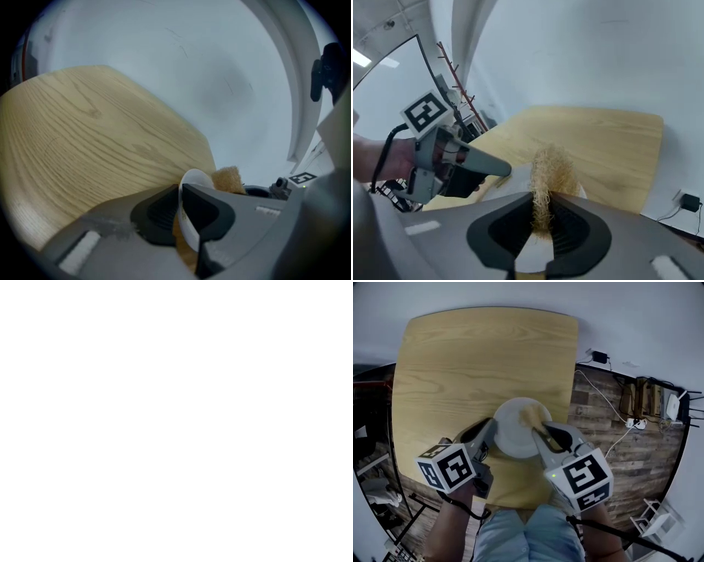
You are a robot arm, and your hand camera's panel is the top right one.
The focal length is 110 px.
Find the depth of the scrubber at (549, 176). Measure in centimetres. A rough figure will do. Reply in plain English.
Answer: The scrubber at (549, 176) sits 11 cm from the camera.
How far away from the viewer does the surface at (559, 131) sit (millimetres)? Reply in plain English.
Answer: From the viewpoint of this photo, the surface at (559, 131) is 286 mm away.
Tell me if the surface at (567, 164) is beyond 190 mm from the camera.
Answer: Nope
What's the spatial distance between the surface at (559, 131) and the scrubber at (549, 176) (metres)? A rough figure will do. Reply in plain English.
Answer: The actual distance between the surface at (559, 131) and the scrubber at (549, 176) is close to 0.20 m.
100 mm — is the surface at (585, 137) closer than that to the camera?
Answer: Nope
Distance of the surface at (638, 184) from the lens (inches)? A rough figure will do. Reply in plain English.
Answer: The depth of the surface at (638, 184) is 4 in.
